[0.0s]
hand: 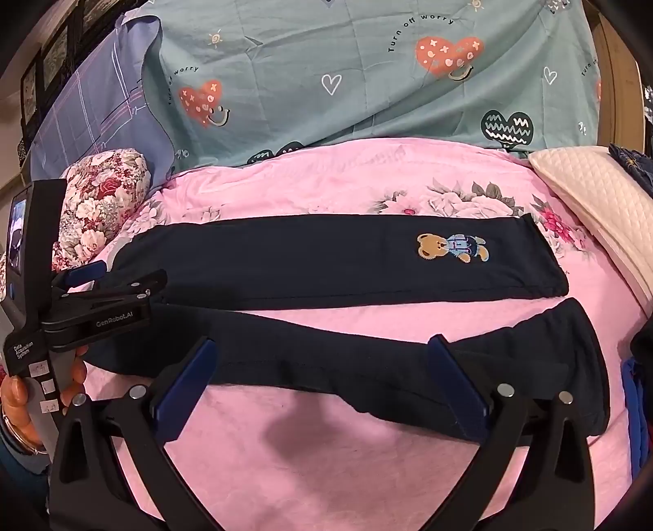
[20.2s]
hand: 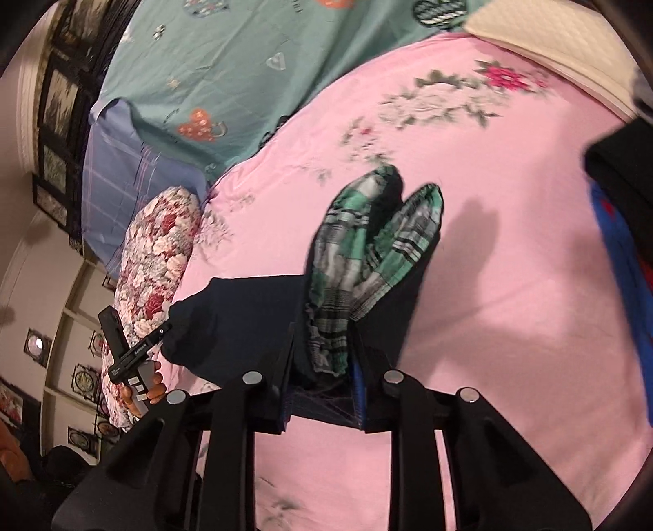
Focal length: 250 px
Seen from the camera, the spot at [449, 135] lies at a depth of 25cm.
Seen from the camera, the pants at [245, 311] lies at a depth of 33cm.
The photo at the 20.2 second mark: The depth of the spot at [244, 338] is 31cm.
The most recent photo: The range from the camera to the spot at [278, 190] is 47cm.
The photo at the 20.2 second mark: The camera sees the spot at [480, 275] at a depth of 16cm.
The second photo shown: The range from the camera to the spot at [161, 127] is 60cm.
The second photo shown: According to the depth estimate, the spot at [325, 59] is 44cm from the camera.
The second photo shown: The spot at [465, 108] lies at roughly 24cm from the camera.
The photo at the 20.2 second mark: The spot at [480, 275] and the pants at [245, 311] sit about 28cm from each other.
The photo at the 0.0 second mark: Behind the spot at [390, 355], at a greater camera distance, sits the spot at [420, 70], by 21cm.
